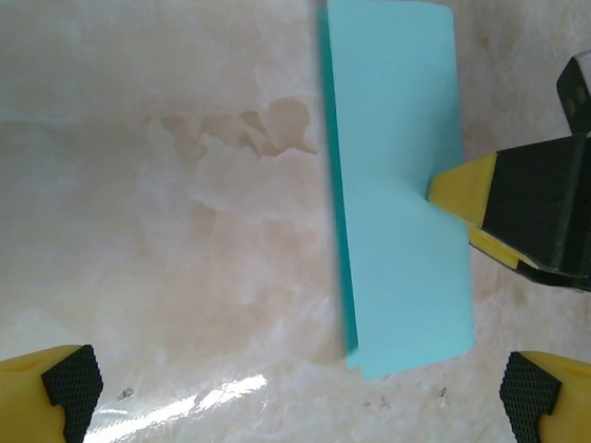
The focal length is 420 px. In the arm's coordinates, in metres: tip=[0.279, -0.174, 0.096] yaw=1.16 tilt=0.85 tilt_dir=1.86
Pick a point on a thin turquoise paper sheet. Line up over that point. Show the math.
Thin turquoise paper sheet: at (387, 50)
Where the gripper would land: (155, 315)
Gap right in the picture: about 0.114 m
Gap up in the picture: about 0.131 m
Picture right, in the arm's axes = (cos(yaw), sin(yaw)) = (cos(1.16), sin(1.16)) = (0.399, 0.917)
Picture up, in the arm's axes = (-sin(yaw), cos(yaw)) = (-0.917, 0.399)
Move = gap right * picture right + gap up * picture up = 0.114 * (0.399, 0.917) + 0.131 * (-0.917, 0.399) = (-0.075, 0.157) m
New position = tip + move = (0.279, -0.174) + (-0.075, 0.157) = (0.204, -0.017) m
Distance to move = sqrt((-0.075)^2 + 0.157^2) = 0.174 m
Lined up already (within 0.02 m)? 0.174 >= 0.02, so no
